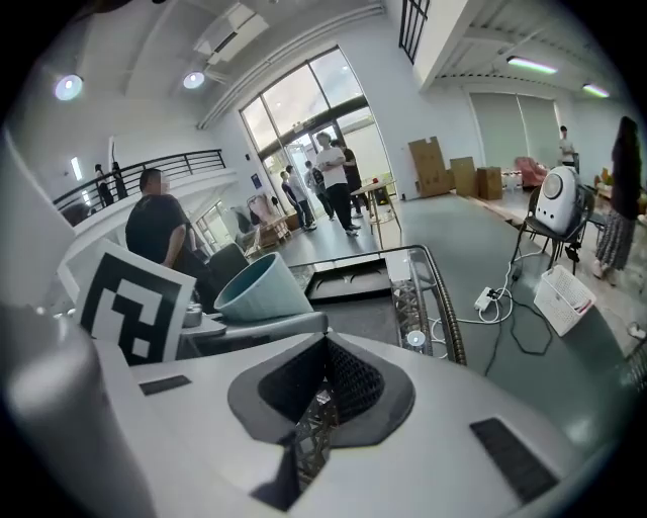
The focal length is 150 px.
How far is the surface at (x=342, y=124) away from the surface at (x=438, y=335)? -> Approximately 179.9 inches
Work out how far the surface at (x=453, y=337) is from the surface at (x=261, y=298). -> Approximately 11.5 inches
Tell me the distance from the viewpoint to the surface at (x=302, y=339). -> Approximately 3.6 inches
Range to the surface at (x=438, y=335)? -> Approximately 8.3 inches
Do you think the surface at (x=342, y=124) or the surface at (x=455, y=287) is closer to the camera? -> The surface at (x=455, y=287)
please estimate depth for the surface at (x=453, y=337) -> Approximately 7.6 inches
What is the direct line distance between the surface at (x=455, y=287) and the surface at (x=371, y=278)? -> Approximately 44.0 inches
